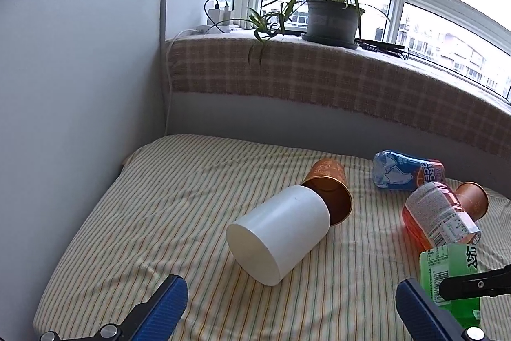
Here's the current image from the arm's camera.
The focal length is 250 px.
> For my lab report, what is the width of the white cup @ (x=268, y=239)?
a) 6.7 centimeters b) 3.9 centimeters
a) 6.7 centimeters
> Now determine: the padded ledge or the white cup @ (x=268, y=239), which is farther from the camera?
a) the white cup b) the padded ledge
b) the padded ledge
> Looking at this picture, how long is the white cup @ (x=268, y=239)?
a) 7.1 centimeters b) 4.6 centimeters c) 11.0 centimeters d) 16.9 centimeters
c) 11.0 centimeters
